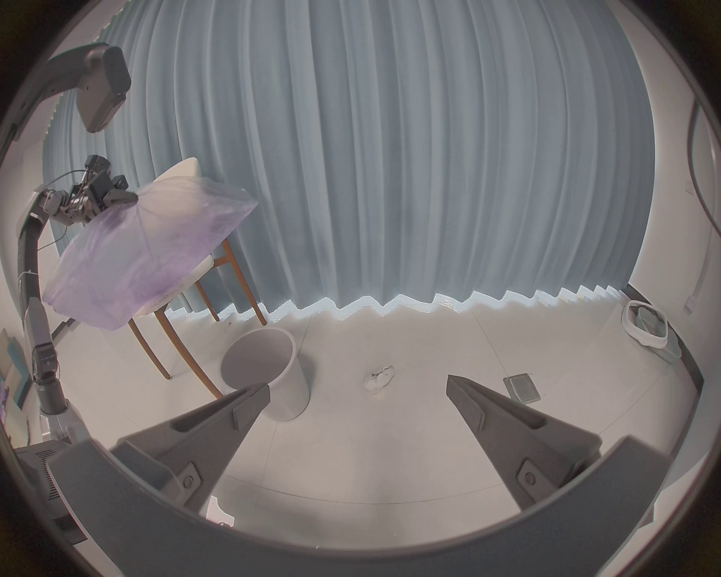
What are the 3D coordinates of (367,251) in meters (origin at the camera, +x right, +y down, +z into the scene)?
(0.033, -0.172, 0.888)

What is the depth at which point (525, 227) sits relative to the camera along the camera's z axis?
2.321 ft

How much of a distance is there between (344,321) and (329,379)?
12.23 inches

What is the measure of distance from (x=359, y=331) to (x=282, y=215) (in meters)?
0.584

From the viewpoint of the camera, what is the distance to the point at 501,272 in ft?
2.799

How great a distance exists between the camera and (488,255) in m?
0.817

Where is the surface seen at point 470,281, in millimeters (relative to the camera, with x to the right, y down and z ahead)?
(541, -36, 884)

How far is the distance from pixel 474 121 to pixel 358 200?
53.7 centimetres

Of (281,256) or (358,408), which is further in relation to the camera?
(281,256)

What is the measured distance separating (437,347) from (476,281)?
1.411 feet

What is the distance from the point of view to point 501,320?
797 millimetres

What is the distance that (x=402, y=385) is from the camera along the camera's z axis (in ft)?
1.989

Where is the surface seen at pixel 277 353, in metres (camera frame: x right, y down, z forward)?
(-0.277, 0.215, 0.606)

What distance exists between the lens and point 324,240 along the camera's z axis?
2.583 feet

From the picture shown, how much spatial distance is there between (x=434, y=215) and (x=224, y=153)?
85.1cm

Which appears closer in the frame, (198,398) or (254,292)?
(198,398)

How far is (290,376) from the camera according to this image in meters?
0.449

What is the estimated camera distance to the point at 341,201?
0.714m

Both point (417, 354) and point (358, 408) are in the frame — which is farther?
point (417, 354)

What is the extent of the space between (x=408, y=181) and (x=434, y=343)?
2.099 feet

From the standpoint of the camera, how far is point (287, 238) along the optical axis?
77.7cm
